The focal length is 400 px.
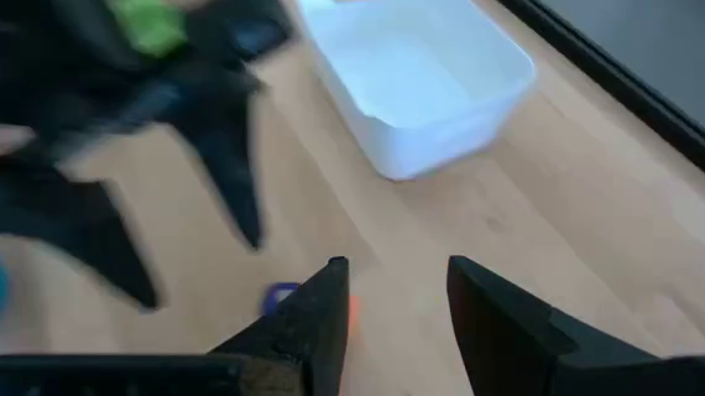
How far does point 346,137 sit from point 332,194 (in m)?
0.061

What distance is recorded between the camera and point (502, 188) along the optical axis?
33.7cm

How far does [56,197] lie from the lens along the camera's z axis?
17.7 centimetres

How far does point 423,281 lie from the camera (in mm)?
297

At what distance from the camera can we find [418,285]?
0.296 meters

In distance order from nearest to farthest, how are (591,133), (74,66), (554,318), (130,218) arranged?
(554,318) → (74,66) → (130,218) → (591,133)

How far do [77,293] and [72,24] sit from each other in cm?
23.0

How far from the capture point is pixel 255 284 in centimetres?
29.9

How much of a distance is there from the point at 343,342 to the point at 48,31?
14.6cm

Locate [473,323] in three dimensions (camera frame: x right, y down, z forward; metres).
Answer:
(0.026, 0.027, 0.086)

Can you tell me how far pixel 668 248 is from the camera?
0.305 m

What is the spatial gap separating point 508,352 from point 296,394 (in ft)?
0.130

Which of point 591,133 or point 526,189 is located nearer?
point 526,189

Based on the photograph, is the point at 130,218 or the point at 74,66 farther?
the point at 130,218

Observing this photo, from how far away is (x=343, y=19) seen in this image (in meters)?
0.400

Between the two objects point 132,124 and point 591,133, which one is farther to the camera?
point 591,133

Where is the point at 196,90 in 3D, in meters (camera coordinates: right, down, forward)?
(-0.058, -0.040, 0.151)

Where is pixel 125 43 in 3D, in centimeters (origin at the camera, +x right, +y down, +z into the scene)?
(-9.0, -6.1, 16.0)

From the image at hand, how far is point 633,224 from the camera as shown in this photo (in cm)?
31.6

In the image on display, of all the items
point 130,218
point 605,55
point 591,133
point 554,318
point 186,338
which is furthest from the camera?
point 605,55

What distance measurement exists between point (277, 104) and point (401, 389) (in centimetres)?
27.3

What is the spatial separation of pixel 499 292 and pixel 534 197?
28.1 centimetres

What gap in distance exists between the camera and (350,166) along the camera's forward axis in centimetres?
35.1
